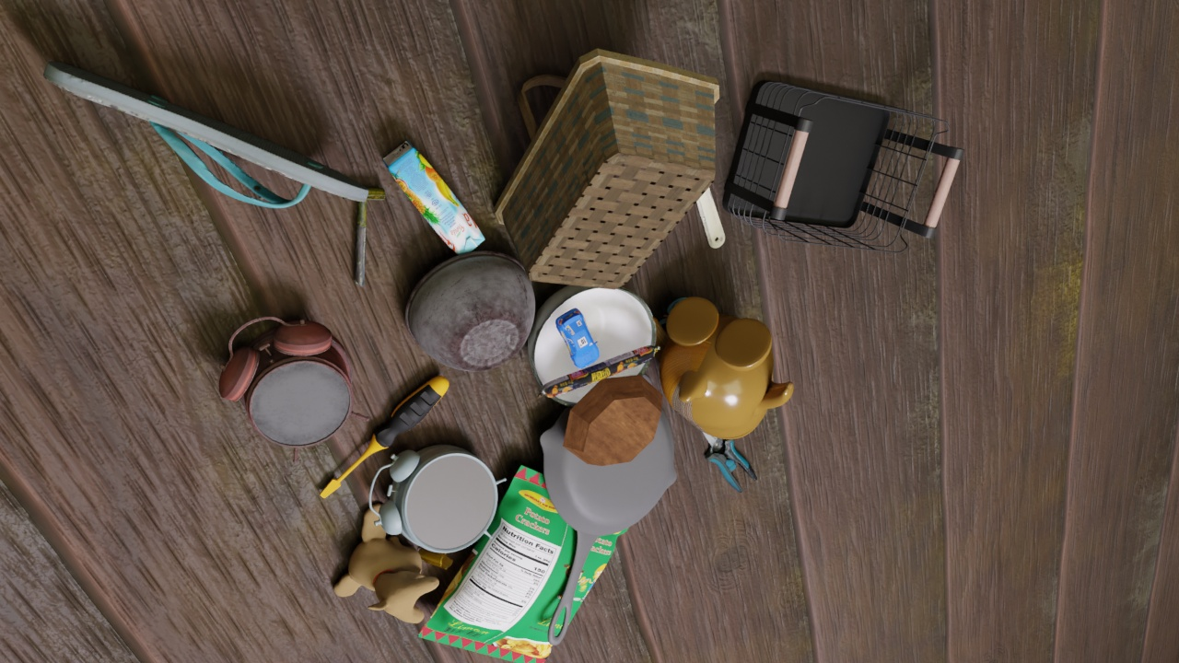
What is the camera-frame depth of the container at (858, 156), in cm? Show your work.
Edges: (733, 151), (947, 200)
True span parallel to the image plane ~ 25.8 cm
Apparent span = sqrt((947 - 733)**2 + (200 - 151)**2) = 220 px
Focal length ~ 850 px
Depth = focal length * true span / apparent span = 850 * 25.8 / 220 = 99.7 cm
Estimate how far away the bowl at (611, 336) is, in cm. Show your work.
Edges: (537, 380), (641, 298)
True span parallel to the image plane ~ 15.4 cm
Apparent span = sqrt((641 - 537)**2 + (380 - 298)**2) = 132 px
Depth = focal length * true span / apparent span = 850 * 15.4 / 132 = 99.2 cm
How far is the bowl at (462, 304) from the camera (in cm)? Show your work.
Edges: (405, 311), (535, 311)
True span parallel to the image plane ~ 14.0 cm
Apparent span = 535 - 405 = 130 px
Depth = focal length * true span / apparent span = 850 * 14.0 / 130 = 91.5 cm
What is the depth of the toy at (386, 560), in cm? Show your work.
Edges: (352, 552), (437, 587)
True span parallel to the image plane ~ 10.8 cm
Apparent span = sqrt((437 - 352)**2 + (587 - 552)**2) = 92 px
Depth = focal length * true span / apparent span = 850 * 10.8 / 92 = 99.8 cm
